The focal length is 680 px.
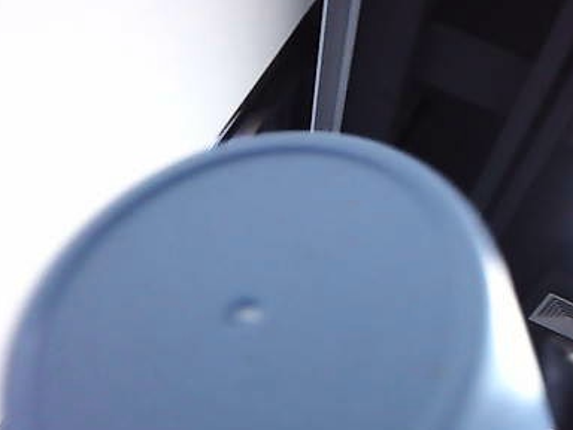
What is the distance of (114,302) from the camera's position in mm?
83

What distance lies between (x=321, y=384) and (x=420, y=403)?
0.011m

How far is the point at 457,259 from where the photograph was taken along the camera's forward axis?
0.252 ft

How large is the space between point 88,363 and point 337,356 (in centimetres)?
2.8

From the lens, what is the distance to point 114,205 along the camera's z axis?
0.301ft

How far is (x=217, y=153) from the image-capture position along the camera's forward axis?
0.093 meters

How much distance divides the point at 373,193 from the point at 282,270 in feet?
0.049

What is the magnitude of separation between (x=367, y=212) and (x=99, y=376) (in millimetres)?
36

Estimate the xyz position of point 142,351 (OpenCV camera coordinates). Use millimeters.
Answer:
(-16, 15, 79)

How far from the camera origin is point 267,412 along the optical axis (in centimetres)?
7.1

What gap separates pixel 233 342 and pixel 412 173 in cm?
3.0

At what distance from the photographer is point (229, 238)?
0.085 metres

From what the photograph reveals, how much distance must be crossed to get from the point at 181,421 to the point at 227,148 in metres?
0.037

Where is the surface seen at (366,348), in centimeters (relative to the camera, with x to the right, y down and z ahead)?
(0.9, 1.5, 7.3)

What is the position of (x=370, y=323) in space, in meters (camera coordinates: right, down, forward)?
(0.009, 0.012, 0.074)

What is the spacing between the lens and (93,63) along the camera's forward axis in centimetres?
77.6

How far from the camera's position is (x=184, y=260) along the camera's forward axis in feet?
0.277

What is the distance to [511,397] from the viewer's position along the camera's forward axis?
74 millimetres
